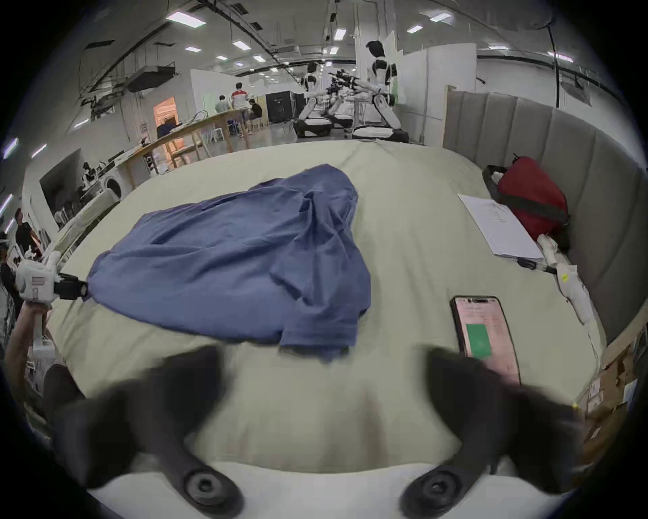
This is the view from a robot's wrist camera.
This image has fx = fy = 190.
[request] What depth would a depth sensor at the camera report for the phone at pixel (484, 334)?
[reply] 5.9 in.
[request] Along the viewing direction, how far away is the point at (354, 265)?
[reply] 8.6 in.
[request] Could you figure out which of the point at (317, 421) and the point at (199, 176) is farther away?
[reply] The point at (199, 176).
